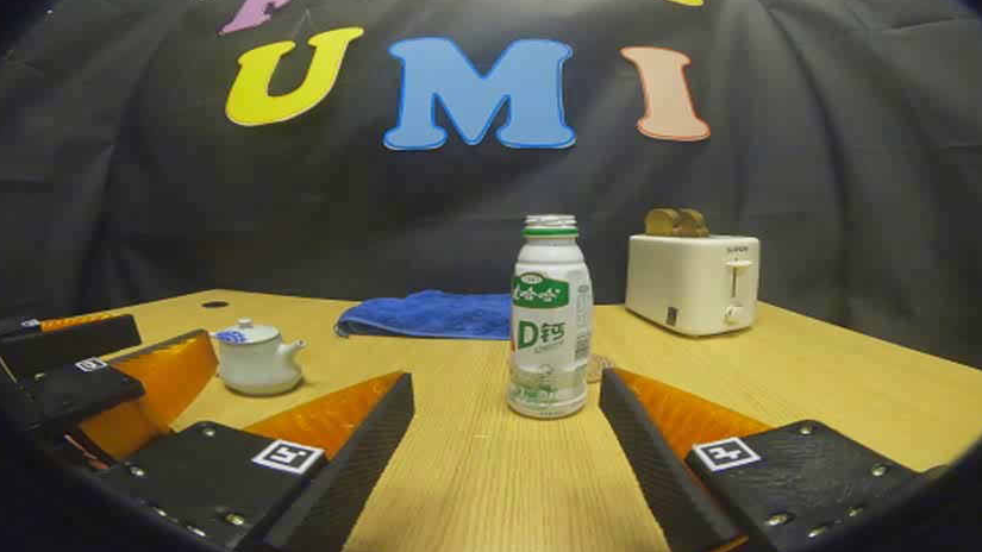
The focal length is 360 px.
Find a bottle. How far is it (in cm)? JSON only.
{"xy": [550, 319], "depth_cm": 25.2}
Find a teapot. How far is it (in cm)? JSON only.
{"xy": [258, 358], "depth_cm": 25.3}
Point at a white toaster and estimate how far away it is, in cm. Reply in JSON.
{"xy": [693, 281], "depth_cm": 41.8}
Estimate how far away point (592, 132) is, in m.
0.617
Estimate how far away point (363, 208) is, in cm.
65.8
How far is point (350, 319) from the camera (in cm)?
47.2
